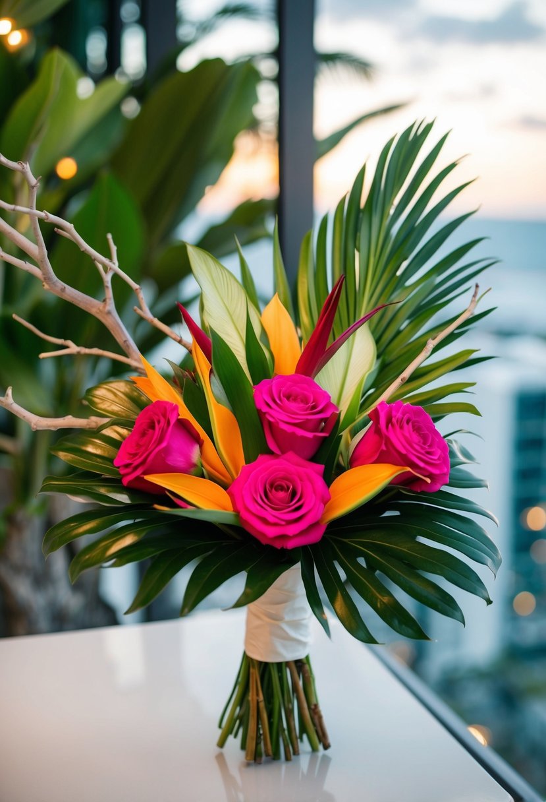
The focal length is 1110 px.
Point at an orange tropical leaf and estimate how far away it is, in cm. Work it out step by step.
Pixel: (220, 419)
Edge pixels: (194, 341), (238, 475)
Size in pixels = √((238 − 194)² + (475 − 341)²) = 141 px
Actual size ≈ 12.6 cm
Depth = focal length × actual size ÷ size in pixels = 1110 × 12.6 ÷ 141 = 99.2 cm
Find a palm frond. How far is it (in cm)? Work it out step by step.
Pixel: (394, 264)
Edge pixels: (361, 415), (409, 126)
Size in pixels = √((409 − 361)² + (415 − 126)²) = 293 px
Actual size ≈ 30.4 cm
Depth = focal length × actual size ÷ size in pixels = 1110 × 30.4 ÷ 293 = 115.2 cm
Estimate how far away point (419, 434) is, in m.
0.95
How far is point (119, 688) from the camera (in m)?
1.23
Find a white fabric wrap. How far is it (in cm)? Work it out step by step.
Pixel: (279, 620)
Edge pixels: (267, 661), (298, 563)
Size in pixels = √((298 − 267)² + (661 − 563)²) = 103 px
Actual size ≈ 9.8 cm
Depth = focal length × actual size ÷ size in pixels = 1110 × 9.8 ÷ 103 = 105.6 cm
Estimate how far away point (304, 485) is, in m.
0.93
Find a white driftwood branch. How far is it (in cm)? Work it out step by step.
Pixel: (74, 346)
Edge pixels: (11, 316), (141, 367)
Size in pixels = √((141 − 11)² + (367 − 316)²) = 140 px
Actual size ≈ 13.5 cm
Depth = focal length × actual size ÷ size in pixels = 1110 × 13.5 ÷ 140 = 107.0 cm
